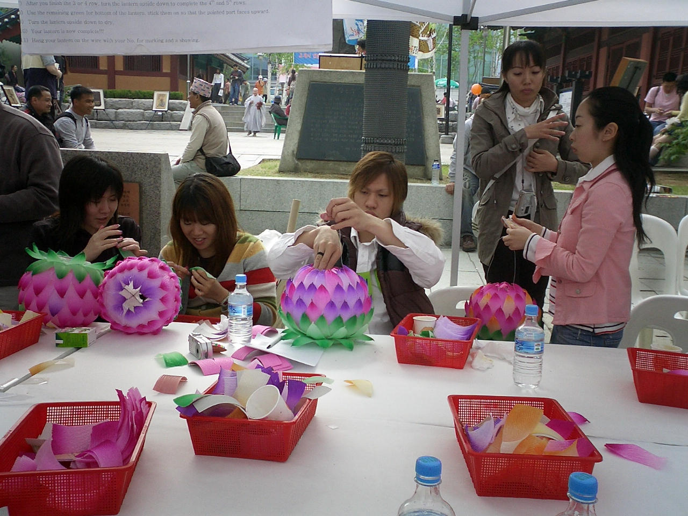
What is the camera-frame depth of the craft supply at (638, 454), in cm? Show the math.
Edges: (604, 444), (664, 464)
Physical size parallel to the image plane ~ 11.6 cm
Apparent size = sqrt((664 - 604)**2 + (464 - 444)**2) = 63 px
Focal length ~ 730 px
Depth = focal length * physical size / apparent size = 730 * 11.6 / 63 = 134.4 cm
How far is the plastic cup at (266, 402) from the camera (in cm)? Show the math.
Edges: (245, 412), (292, 412)
Physical size parallel to the image plane ~ 8.8 cm
Apparent size = 292 - 245 = 47 px
Depth = focal length * physical size / apparent size = 730 * 8.8 / 47 = 136.7 cm
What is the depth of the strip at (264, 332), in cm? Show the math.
Edges: (251, 331), (277, 330)
Physical size parallel to the image plane ~ 7.5 cm
Apparent size = sqrt((277 - 251)**2 + (331 - 330)**2) = 26 px
Depth = focal length * physical size / apparent size = 730 * 7.5 / 26 = 210.6 cm
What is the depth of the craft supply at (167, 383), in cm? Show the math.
Edges: (153, 390), (186, 378)
Physical size parallel to the image plane ~ 8.1 cm
Apparent size = sqrt((186 - 153)**2 + (390 - 378)**2) = 35 px
Depth = focal length * physical size / apparent size = 730 * 8.1 / 35 = 168.9 cm
